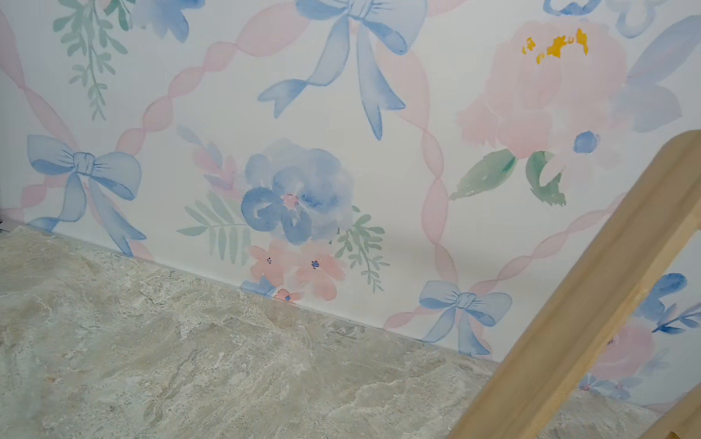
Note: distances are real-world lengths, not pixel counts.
As the crow flies, the spot at (60, 141) to the spot at (266, 63) is 27.8 cm.
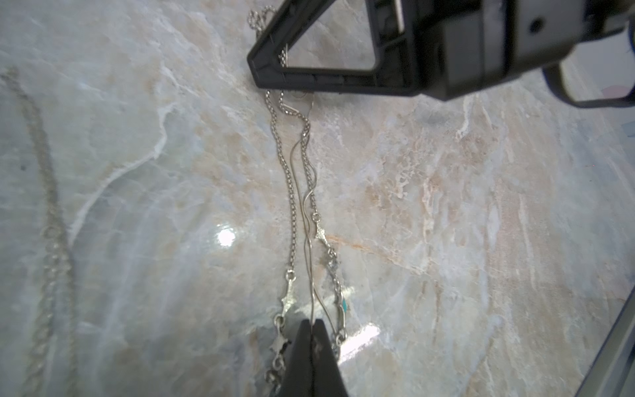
As the crow flies, the spot at (209, 362) to the spot at (168, 296) is 2.8 cm.
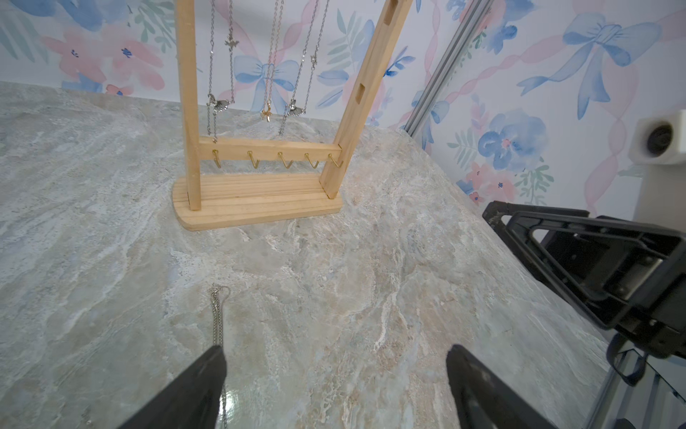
As the crow flies, the spot at (103, 304) to the spot at (283, 304) is 16.6 cm.
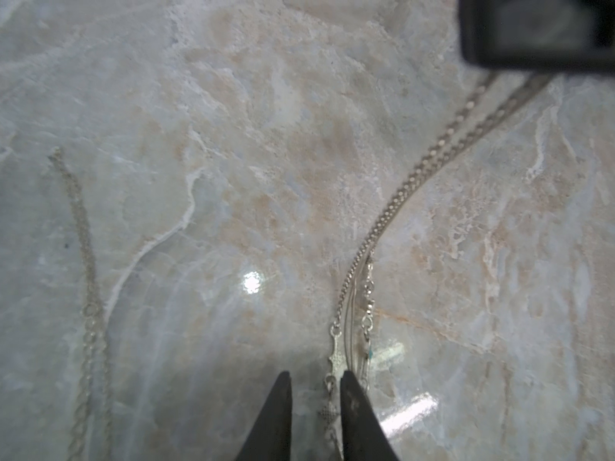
As the crow flies, the spot at (95, 150) to the spot at (400, 123) is 15.6 cm.
